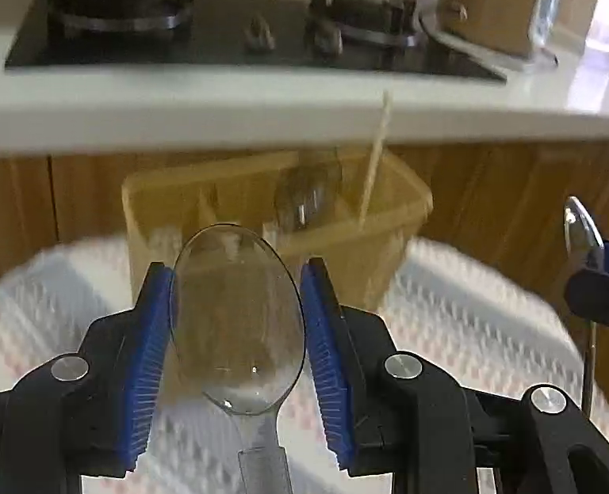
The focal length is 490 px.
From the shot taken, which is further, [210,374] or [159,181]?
[159,181]

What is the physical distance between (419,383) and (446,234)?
0.732 meters

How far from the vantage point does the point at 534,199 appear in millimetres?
831

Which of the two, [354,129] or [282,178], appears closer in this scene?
[282,178]

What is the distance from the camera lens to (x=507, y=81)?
72.2 cm

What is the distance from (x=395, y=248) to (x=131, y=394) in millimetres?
256

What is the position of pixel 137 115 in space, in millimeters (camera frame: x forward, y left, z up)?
(420, 154, 120)

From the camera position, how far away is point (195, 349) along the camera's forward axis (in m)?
0.126

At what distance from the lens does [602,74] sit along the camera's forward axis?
3.373 feet

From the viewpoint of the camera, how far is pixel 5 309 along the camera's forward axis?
1.085 feet

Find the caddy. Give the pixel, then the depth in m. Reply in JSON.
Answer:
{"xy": [399, 218], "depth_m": 0.294}

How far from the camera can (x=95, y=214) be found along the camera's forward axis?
49.8 centimetres

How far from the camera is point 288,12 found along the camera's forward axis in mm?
774

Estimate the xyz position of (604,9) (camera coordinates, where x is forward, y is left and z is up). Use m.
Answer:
(1.136, -0.935, 0.647)

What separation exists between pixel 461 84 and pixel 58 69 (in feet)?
1.752

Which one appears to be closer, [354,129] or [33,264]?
[33,264]

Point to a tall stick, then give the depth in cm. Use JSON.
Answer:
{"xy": [375, 155], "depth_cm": 34.0}

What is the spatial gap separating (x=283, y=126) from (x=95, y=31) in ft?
0.957

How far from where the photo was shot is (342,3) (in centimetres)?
75.6

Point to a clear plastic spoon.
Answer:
(240, 329)
